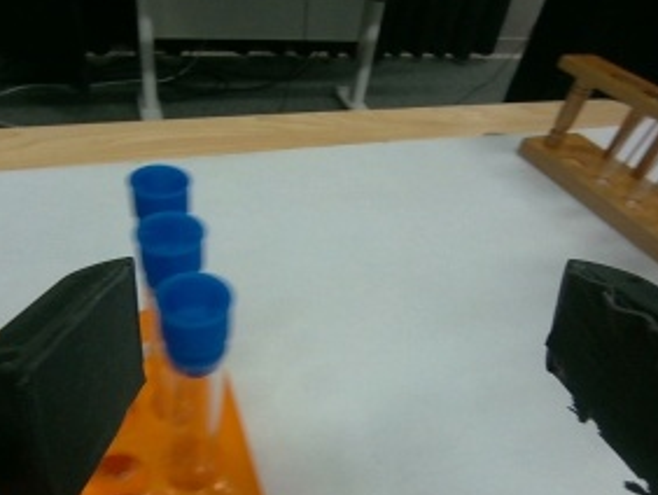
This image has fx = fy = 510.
Q: width of the blue cap at (194, 293)? Report lengths in millimeters. Return JSON.
A: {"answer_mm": 13}
Q: Guess how far the blue cap at (194, 293) is from the lens. Report lengths in millimeters. Return JSON.
A: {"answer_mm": 108}
Q: Along whichever side is longest, how long is the blue cap at (194, 293)? Report lengths in millimeters. Return JSON.
A: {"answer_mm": 22}
